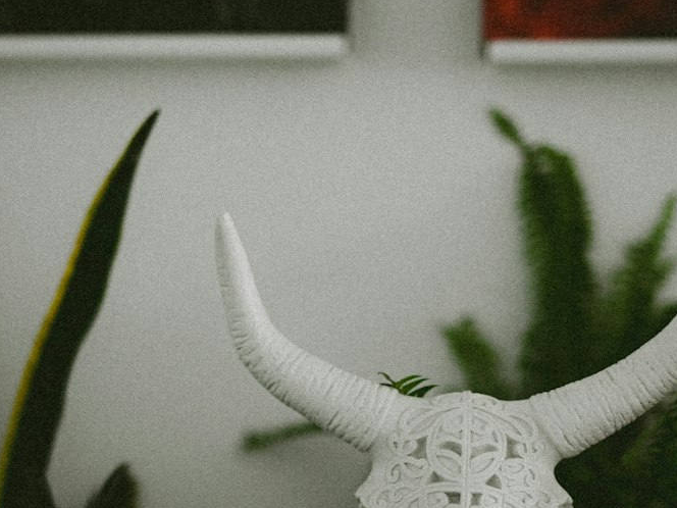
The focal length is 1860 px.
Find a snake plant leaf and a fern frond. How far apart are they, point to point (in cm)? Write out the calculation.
Snake plant leaf: pixel (53, 367), depth ≈ 122.9 cm
Fern frond: pixel (555, 265), depth ≈ 132.2 cm
Difference in the image plane ≈ 34.8 cm
Depth difference = 132.2 - 122.9 = 9.3 cm
Straight-line distance = √(difference in the image plane² + depth difference²) = √(34.8² + 9.3²) = 36.0 cm
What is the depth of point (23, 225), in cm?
139.0
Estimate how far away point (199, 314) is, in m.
1.383
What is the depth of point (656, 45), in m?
1.313
